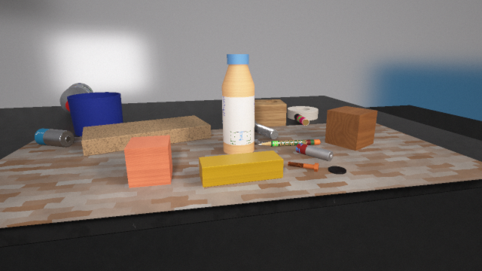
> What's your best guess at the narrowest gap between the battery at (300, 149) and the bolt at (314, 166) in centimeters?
2.9
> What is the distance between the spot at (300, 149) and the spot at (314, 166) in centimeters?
6.0
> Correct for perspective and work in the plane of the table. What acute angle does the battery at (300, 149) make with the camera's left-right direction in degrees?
45
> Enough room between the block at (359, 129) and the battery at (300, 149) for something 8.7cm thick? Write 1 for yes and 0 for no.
0
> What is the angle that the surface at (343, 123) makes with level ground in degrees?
90
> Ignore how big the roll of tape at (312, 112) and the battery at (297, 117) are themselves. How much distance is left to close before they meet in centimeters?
0.5
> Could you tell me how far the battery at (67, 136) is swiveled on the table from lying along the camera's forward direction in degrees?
74
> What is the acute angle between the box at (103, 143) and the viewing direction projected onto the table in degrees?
63
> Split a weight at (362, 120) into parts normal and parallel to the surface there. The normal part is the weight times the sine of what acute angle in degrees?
1
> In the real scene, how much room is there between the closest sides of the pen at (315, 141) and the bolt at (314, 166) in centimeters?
7.6
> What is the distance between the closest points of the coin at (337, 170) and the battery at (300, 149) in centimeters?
1.7
